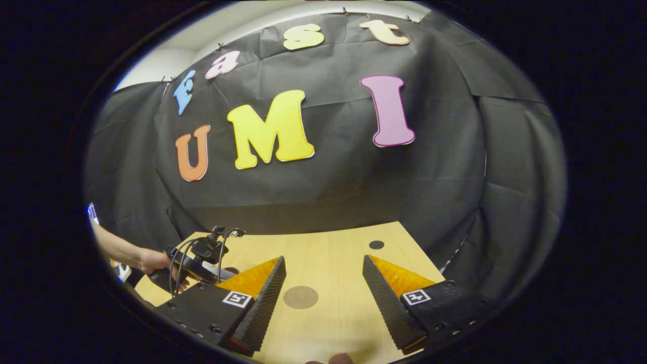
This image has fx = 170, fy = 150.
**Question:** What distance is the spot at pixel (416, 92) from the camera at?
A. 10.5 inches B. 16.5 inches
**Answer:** B.

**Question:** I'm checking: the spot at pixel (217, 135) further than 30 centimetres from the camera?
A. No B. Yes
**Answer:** B.

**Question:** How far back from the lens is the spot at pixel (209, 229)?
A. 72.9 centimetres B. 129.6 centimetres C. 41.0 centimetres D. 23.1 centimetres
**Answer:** A.

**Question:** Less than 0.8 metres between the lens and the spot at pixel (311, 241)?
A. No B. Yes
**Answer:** B.

